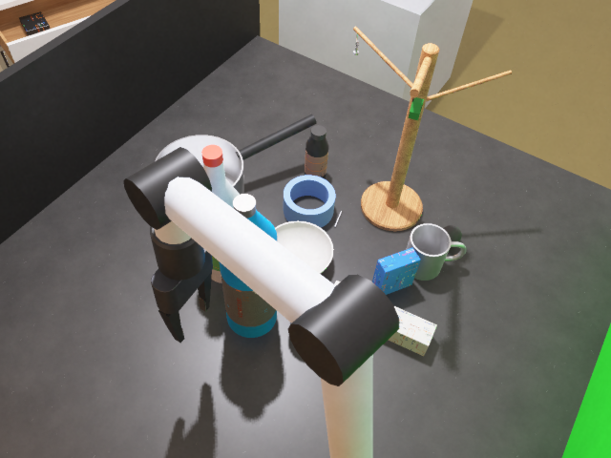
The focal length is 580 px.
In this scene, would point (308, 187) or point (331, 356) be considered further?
point (308, 187)

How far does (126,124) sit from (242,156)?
0.962ft

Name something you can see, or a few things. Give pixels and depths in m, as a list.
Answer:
- box (396, 271): 0.997 m
- mug (432, 244): 1.094 m

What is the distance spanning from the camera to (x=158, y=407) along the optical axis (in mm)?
911

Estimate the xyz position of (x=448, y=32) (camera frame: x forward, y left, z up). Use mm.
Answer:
(2235, -553, 761)

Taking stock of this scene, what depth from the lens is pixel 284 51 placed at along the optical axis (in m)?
1.481

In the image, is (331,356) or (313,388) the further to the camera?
(313,388)

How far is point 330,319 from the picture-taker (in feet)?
1.428

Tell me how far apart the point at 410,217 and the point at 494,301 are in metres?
0.227

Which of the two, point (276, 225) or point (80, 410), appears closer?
point (80, 410)

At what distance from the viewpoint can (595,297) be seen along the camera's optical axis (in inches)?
42.10

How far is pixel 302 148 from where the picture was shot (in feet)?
4.174

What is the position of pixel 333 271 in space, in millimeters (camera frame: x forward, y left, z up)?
(1080, -53, -80)

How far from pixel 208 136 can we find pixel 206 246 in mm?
654

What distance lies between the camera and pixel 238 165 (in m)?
1.156

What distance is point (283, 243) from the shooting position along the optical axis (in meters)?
1.102

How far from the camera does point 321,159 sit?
1159 mm

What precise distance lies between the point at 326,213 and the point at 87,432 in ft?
1.827
